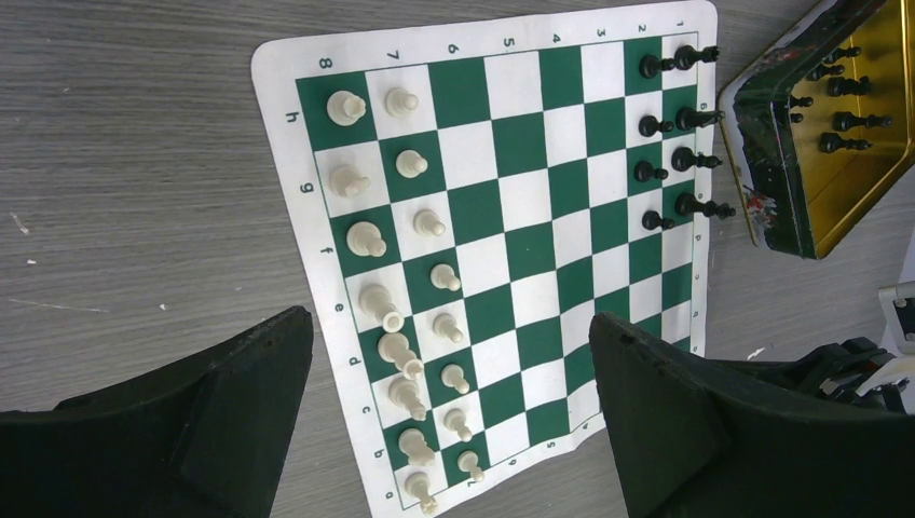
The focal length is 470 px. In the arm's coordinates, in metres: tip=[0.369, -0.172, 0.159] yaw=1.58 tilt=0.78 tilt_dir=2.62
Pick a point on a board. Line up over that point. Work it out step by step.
Board: pixel (535, 94)
Where the gripper would land: (349, 246)
Offset right in the image ≈ 0.124 m
Offset up in the image ≈ 0.089 m
Image right, in the arm's axes = (cos(yaw), sin(yaw)) = (cos(1.58), sin(1.58)) = (-0.009, 1.000)
Image up, in the arm's axes = (-sin(yaw), cos(yaw)) = (-1.000, -0.009)
Move = offset right · image right + offset up · image up = 0.124 · (-0.009, 1.000) + 0.089 · (-1.000, -0.009) = (-0.090, 0.123) m
New position = tip + move = (0.369, -0.172) + (-0.090, 0.123) = (0.279, -0.049) m
Length of the move = √((-0.090)² + 0.123²) = 0.152 m
Lined up before moving (within 0.02 m)? 0.152 ≥ 0.02, so no
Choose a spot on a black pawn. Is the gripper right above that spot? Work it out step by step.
Black pawn: pixel (650, 124)
Where the gripper would land: (349, 246)
Offset right in the image ≈ 0.224 m
Offset up in the image ≈ 0.073 m
Image right, in the arm's axes = (cos(yaw), sin(yaw)) = (cos(1.58), sin(1.58)) = (-0.009, 1.000)
Image up, in the arm's axes = (-sin(yaw), cos(yaw)) = (-1.000, -0.009)
Move = offset right · image right + offset up · image up = 0.224 · (-0.009, 1.000) + 0.073 · (-1.000, -0.009) = (-0.075, 0.223) m
New position = tip + move = (0.369, -0.172) + (-0.075, 0.223) = (0.294, 0.051) m
Length of the move = √((-0.075)² + 0.223²) = 0.235 m
Lined up (within 0.02 m)? 0.235 ≥ 0.02, so no
